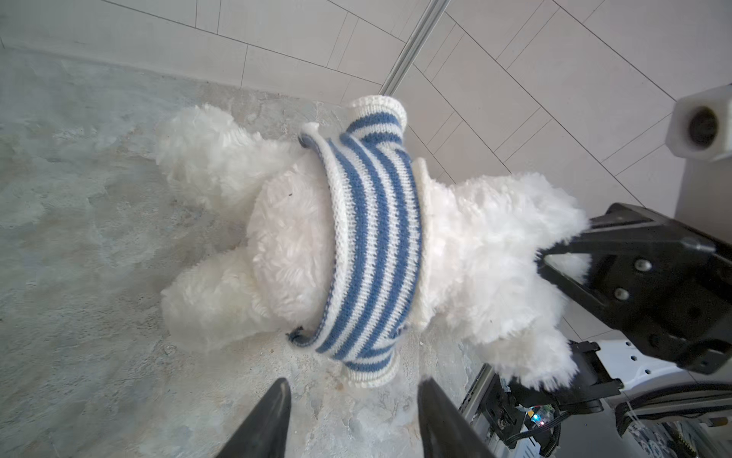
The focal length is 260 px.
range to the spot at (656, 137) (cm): 49.9
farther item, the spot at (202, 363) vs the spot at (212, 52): spot at (212, 52)
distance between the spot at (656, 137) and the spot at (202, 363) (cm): 84.3
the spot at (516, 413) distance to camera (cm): 43.3
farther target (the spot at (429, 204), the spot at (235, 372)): spot at (235, 372)
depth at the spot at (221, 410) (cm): 25.1
